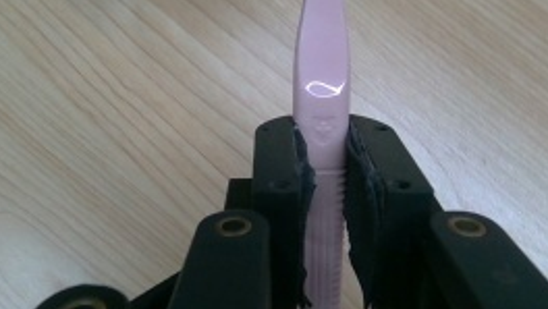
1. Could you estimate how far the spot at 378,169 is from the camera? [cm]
7.9 centimeters.
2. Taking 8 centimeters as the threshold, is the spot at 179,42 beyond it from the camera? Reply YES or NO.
YES.
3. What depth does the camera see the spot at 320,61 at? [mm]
84 millimeters.
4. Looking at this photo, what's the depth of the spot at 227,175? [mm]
179 millimeters.
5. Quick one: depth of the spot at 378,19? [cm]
18.3 centimeters.
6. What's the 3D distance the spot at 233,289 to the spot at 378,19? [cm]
15.2 centimeters.
